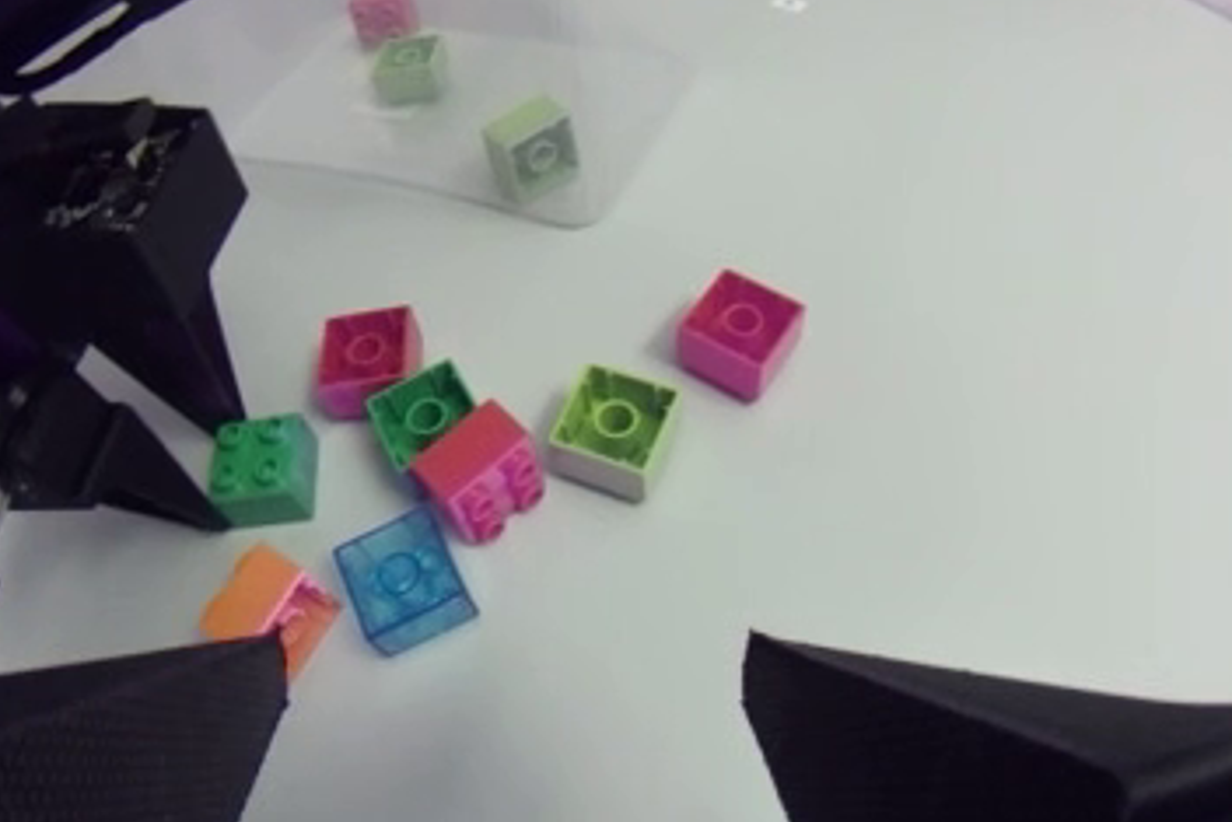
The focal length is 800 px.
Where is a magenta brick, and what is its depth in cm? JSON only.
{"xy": [740, 330], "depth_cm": 25.8}
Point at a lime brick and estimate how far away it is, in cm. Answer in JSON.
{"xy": [614, 431], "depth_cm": 24.8}
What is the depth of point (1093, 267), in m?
0.27
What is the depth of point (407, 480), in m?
0.26
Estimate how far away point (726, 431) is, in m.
0.26
